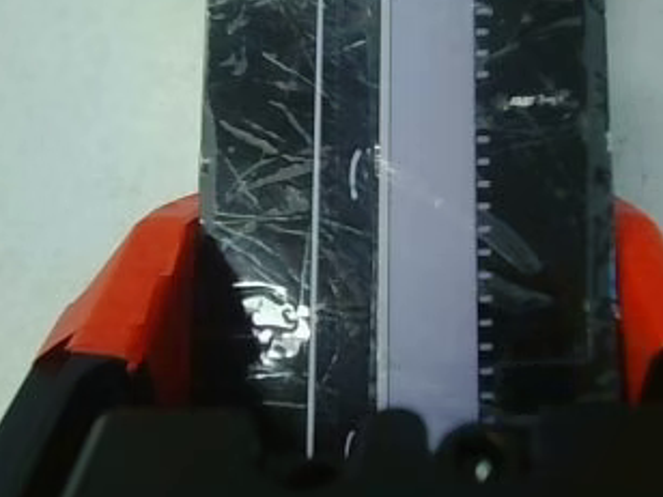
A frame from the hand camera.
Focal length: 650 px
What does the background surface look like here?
It's a plain, pale off-white surface.
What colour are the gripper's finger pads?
Orange-red
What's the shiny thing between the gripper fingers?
It looks like a dark package or box with a glossy, creased clear plastic covering.
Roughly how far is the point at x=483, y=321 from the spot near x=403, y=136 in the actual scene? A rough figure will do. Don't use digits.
Thirty-two millimetres
